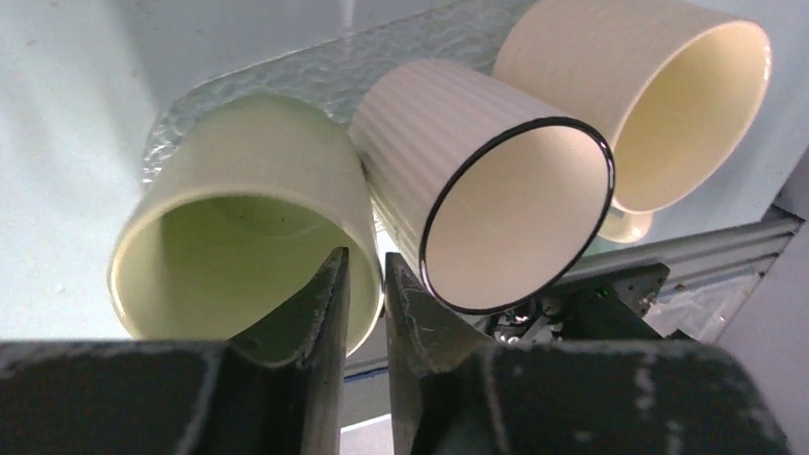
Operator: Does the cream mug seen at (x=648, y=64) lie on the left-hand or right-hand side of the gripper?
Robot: That's right.
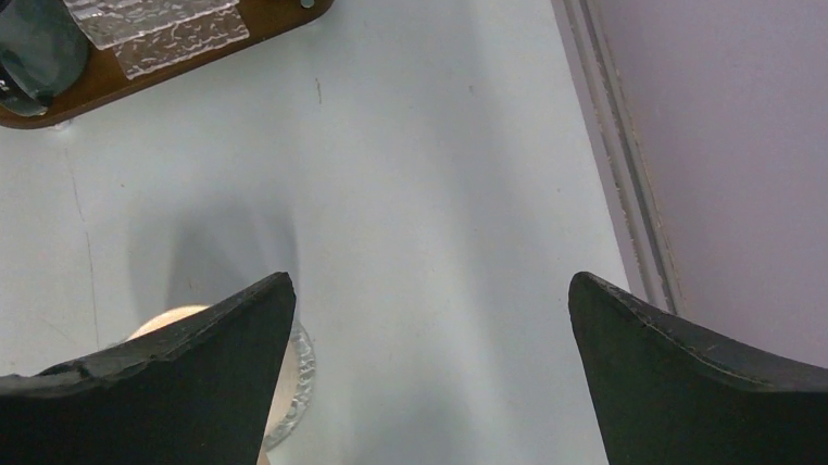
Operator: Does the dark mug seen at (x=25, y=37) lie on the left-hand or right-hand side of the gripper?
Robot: That's left.
